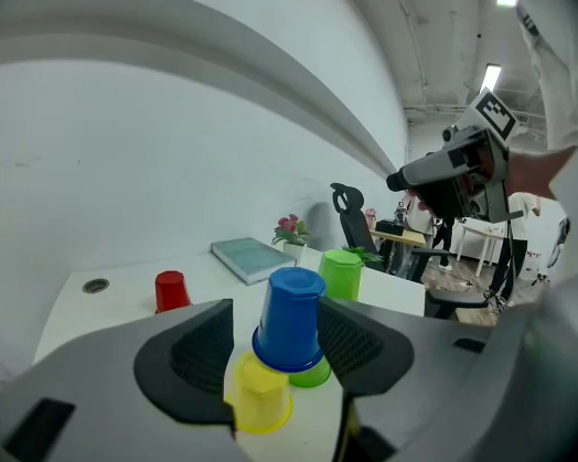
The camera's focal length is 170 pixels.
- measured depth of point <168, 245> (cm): 43.3
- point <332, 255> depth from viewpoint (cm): 20.2
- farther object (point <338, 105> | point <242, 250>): point <338, 105>
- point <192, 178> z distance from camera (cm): 44.4
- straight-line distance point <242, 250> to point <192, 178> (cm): 27.6
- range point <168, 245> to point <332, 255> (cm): 47.7
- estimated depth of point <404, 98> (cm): 250.4
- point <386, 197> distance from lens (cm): 259.5
